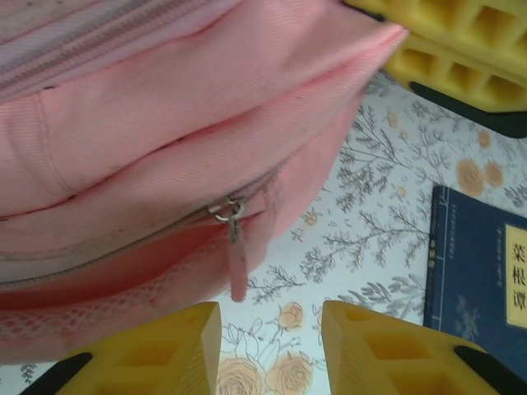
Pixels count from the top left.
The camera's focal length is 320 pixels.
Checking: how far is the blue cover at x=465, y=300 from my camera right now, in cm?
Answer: 27.5 cm.
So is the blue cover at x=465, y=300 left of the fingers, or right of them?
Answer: Right.
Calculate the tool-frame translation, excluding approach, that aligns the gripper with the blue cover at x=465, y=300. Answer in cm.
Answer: 17.0 cm to the right, then 12.8 cm down.
